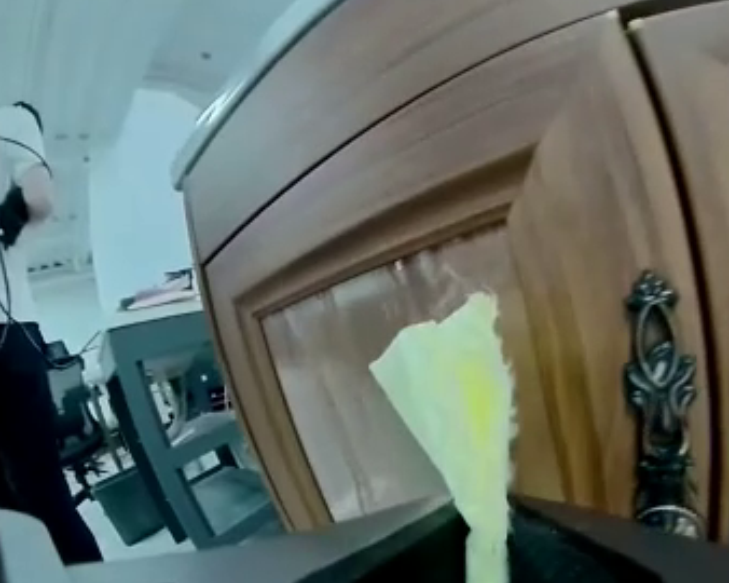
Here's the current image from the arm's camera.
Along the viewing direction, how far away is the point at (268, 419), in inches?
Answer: Somewhere near 8.7 in.
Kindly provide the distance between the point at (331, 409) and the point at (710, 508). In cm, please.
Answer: I get 17.8 cm.
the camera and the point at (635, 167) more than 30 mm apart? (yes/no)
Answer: yes
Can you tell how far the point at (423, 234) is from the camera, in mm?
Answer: Depth: 120 mm.
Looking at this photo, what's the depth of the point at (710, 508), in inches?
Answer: 1.9 in or so.
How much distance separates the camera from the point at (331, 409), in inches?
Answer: 7.1 in or so.
